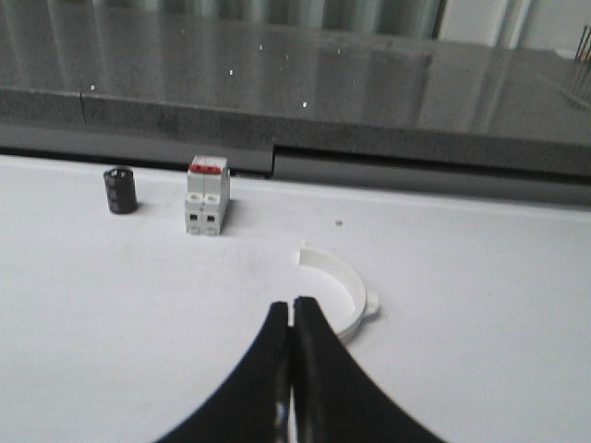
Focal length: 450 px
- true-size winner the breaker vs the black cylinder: the breaker
